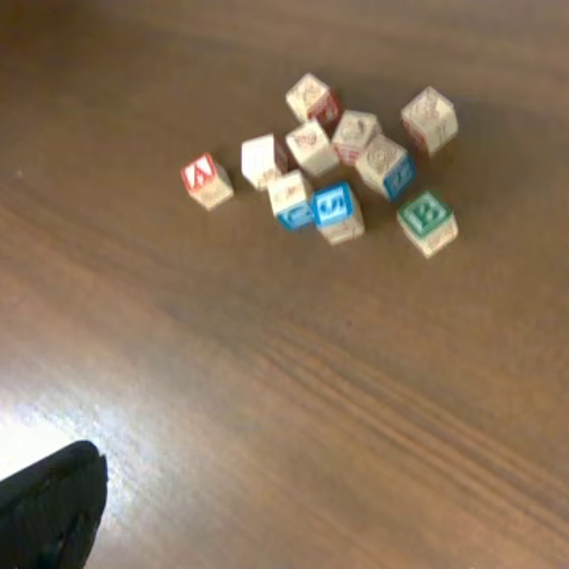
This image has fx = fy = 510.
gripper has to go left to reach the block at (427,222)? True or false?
False.

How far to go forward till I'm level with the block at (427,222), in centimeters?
28 cm.

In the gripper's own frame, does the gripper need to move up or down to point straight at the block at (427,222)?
Down.

